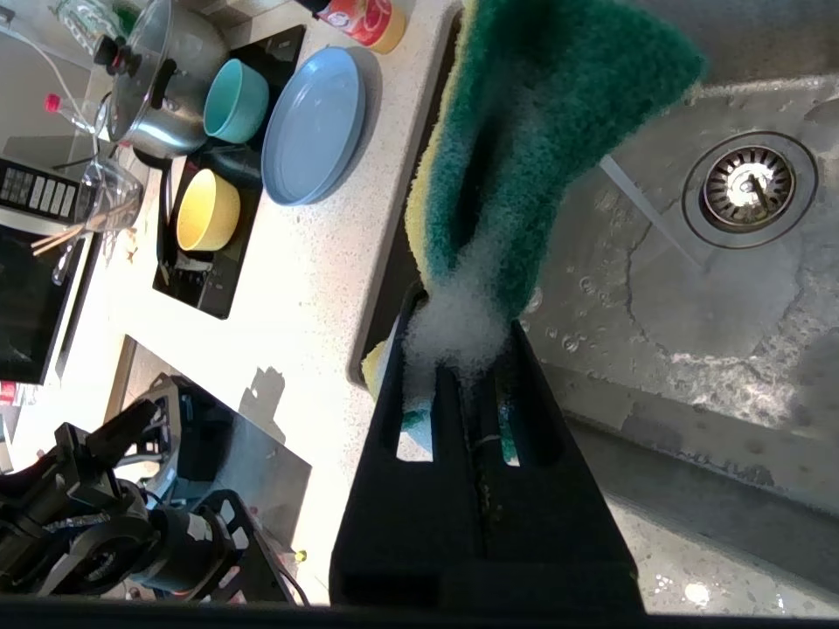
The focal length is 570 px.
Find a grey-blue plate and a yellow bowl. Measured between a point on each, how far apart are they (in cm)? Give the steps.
Grey-blue plate: at (315, 127), depth ≈ 72.6 cm
Yellow bowl: at (210, 202), depth ≈ 82.6 cm
Gap in the image plane ≈ 18.4 cm
Depth gap = 82.6 - 72.6 = 10.0 cm
Distance = √(gap in the image plane² + depth gap²) = √(18.4² + 10.0²) = 20.9 cm
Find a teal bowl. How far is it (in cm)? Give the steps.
Position in the image: (237, 101)
Edge pixels: (224, 139), (249, 67)
Size in the image = √((249 - 224)² + (139 - 67)²) = 76 px
Real size ≈ 10.8 cm
Distance from the camera = focal length × real size / size in the image = 570 × 10.8 / 76 = 81.0 cm
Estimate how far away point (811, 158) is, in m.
0.500
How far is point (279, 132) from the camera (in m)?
0.770
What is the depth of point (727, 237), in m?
0.542
